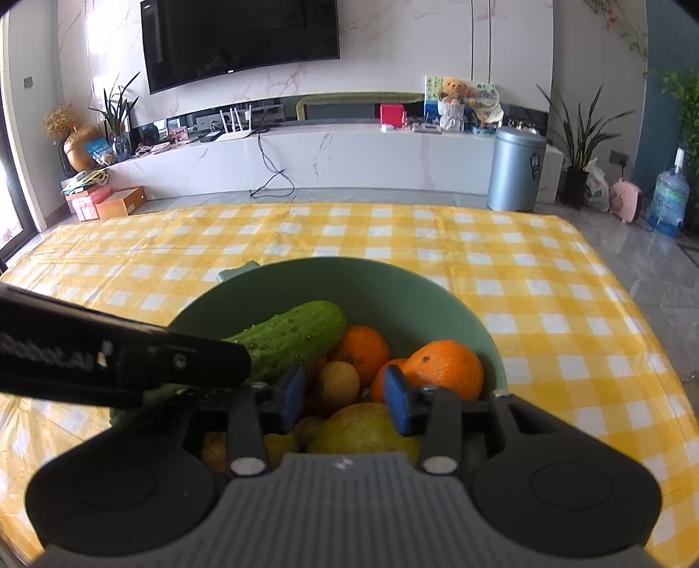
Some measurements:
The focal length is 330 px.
From the camera's viewpoint, the farther of the yellow checked bench seen at (545, 279) and the green bowl seen at (437, 288) is the yellow checked bench.
From the camera's viewpoint, the farther of the oranges seen at (445, 369) and the small brown fruit seen at (338, 385) is the small brown fruit.
From the camera's viewpoint, the farther of the point at (168, 58) and the point at (399, 225) is the point at (168, 58).
From the camera's viewpoint, the farther of the point at (367, 230) and the point at (361, 411) is the point at (367, 230).
